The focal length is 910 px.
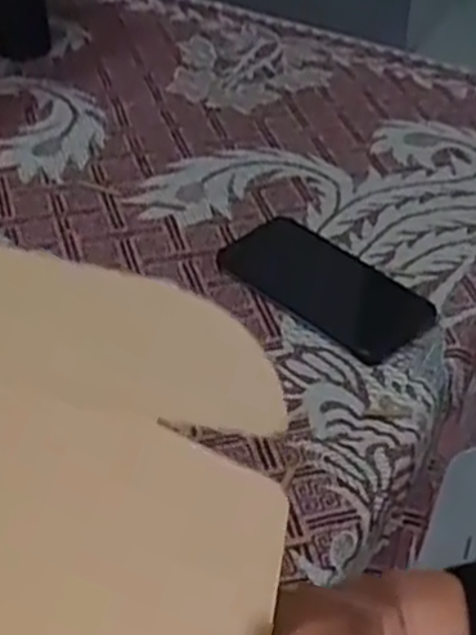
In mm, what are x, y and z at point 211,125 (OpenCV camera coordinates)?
(-23, -174, 857)

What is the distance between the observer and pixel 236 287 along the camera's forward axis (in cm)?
67.9

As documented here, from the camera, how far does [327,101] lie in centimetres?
89.5

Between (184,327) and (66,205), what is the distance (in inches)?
19.38

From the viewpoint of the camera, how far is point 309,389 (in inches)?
23.81

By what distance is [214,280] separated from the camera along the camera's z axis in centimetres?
69.3

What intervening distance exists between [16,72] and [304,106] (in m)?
0.28

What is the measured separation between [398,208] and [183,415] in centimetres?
50.0

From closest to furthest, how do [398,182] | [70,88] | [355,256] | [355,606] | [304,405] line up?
[355,606] → [304,405] → [355,256] → [398,182] → [70,88]

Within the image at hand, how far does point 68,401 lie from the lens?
0.32 metres

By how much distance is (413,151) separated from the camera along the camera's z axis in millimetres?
831

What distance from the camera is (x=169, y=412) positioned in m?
0.30

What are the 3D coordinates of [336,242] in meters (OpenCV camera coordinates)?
(0.079, -0.059, 0.727)

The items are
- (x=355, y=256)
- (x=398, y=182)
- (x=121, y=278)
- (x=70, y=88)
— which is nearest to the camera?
(x=121, y=278)

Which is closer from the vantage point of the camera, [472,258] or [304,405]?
[304,405]

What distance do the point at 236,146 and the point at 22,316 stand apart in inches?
21.24

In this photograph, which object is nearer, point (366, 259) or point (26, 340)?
point (26, 340)

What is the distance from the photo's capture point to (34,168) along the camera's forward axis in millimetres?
799

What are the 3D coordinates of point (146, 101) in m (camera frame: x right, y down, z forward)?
(-0.085, -0.201, 0.887)

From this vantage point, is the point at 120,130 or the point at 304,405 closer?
the point at 304,405

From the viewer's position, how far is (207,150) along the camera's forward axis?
821mm

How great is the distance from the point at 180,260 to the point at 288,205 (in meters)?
0.11

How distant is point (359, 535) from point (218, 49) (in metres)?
0.61
